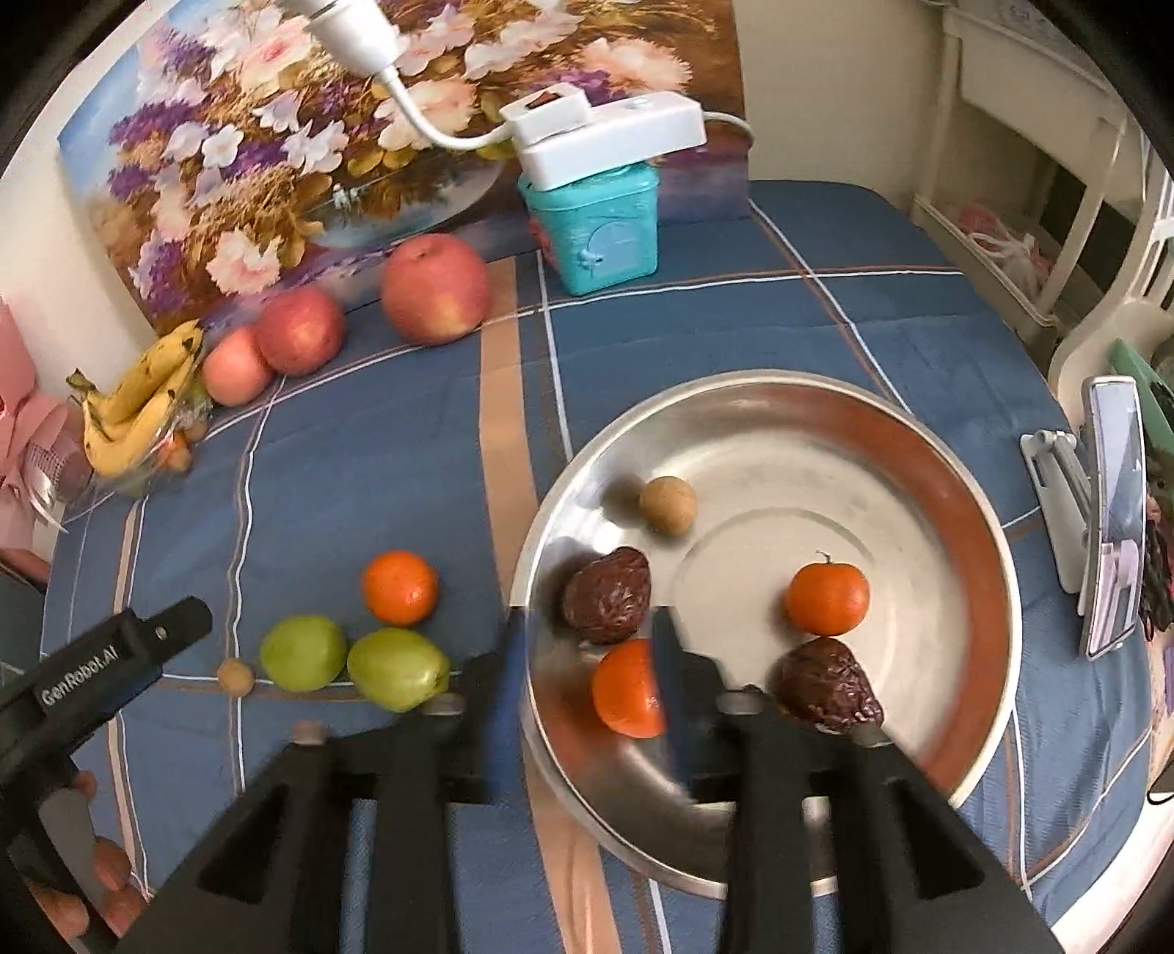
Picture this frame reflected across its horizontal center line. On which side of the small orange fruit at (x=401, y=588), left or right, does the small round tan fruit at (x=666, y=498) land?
Right.
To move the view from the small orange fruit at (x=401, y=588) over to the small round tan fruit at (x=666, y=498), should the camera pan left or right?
Right.
